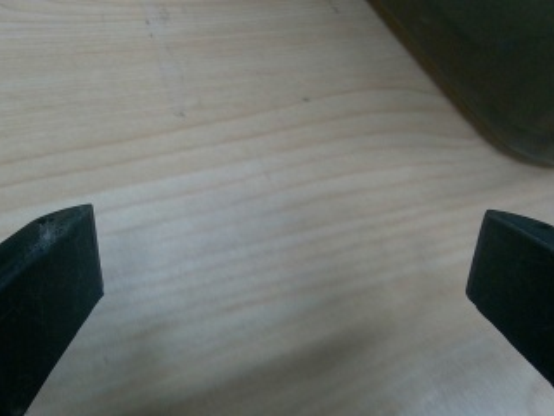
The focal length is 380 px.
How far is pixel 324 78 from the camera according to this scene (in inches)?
6.92

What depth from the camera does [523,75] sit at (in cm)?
15.4

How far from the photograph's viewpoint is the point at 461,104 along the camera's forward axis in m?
0.18

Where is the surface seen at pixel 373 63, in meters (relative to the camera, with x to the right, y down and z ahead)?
(0.046, -0.070, 0.185)

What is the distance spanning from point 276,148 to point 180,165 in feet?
0.13

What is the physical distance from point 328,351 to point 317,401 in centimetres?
1.5

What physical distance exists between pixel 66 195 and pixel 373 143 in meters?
0.12

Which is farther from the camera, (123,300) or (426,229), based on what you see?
(426,229)

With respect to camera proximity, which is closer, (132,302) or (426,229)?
(132,302)

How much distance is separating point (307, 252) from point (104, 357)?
72mm

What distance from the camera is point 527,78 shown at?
15.3cm

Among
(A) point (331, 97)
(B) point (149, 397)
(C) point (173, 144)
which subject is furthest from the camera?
(A) point (331, 97)

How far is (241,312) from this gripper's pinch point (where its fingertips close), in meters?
0.03

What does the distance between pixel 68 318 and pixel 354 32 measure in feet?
0.61

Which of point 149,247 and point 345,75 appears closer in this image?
point 149,247

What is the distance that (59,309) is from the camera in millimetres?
68

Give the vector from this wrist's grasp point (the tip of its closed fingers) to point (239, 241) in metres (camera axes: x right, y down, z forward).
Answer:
(-0.014, 0.004, 0.017)

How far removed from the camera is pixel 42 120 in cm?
14.7

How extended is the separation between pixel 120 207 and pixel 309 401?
0.293 ft

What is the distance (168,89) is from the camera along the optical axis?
16.2 centimetres

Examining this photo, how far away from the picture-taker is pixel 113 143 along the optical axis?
14.5 centimetres

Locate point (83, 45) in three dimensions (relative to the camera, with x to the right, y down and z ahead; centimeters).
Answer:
(-9.1, -7.7, 17.0)

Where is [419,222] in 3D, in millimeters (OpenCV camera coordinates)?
(53, 5, 143)

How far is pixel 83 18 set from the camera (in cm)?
18.0

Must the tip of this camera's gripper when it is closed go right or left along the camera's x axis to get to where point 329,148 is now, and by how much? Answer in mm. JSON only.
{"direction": "right", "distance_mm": 20}

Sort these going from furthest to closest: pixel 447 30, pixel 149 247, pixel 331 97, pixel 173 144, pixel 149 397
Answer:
pixel 447 30 → pixel 331 97 → pixel 173 144 → pixel 149 247 → pixel 149 397

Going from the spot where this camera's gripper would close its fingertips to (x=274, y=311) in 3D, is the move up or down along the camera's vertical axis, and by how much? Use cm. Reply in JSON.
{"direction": "down", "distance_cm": 2.5}
